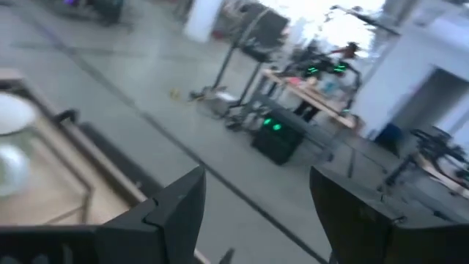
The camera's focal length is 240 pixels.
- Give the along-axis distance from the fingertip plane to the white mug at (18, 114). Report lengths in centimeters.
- 21.1 cm
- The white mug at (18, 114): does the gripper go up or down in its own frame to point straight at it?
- Down
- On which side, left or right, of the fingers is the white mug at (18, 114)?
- Left
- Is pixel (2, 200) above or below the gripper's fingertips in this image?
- Below
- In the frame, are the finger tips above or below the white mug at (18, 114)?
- Below
